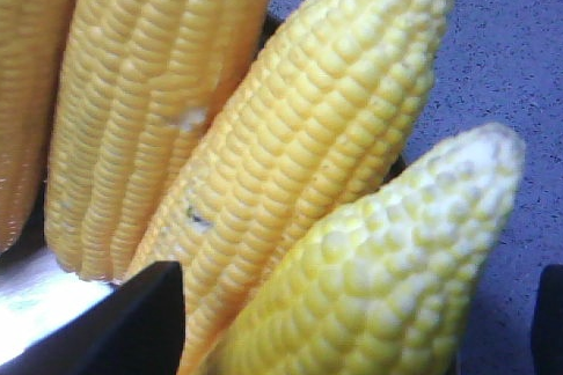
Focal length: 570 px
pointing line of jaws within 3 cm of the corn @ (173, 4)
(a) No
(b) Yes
a
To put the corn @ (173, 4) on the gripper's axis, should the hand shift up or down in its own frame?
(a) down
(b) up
b
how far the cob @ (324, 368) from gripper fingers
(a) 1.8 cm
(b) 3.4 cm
a
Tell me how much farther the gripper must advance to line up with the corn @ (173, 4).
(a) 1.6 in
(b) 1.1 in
b
